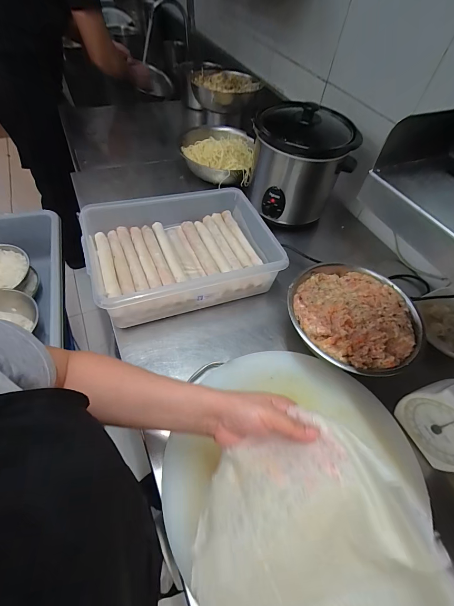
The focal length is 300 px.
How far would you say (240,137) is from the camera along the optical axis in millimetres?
903

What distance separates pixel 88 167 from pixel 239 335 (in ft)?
2.242

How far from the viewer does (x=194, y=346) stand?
546 millimetres

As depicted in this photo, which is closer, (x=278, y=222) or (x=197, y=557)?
(x=197, y=557)

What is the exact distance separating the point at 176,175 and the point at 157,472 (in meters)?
0.771

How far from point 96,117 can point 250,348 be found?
102.9 centimetres

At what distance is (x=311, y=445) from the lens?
0.300 metres

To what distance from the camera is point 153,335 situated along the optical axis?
0.549 m

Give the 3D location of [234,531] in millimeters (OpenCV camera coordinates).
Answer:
(7, 206, 267)

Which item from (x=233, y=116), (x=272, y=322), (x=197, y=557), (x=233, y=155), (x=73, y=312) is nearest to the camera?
(x=197, y=557)

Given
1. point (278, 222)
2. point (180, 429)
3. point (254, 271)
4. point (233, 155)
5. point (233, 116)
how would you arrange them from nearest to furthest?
1. point (180, 429)
2. point (254, 271)
3. point (278, 222)
4. point (233, 155)
5. point (233, 116)

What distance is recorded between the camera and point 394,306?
1.777 feet

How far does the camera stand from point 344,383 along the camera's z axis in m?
0.521

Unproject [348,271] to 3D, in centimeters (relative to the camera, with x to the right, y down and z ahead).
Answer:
(24.5, -6.3, 59.6)

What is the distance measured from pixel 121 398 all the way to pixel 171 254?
14.91 inches

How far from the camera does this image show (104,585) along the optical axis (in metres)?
0.185

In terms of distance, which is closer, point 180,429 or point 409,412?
point 180,429

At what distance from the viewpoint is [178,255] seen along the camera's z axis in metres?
0.642

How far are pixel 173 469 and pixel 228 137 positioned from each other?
89.5cm

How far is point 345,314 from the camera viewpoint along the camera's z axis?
20.17 inches

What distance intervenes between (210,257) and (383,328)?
13.93 inches

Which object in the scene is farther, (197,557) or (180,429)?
(180,429)

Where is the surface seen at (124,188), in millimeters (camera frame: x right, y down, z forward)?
(-290, -323, 834)
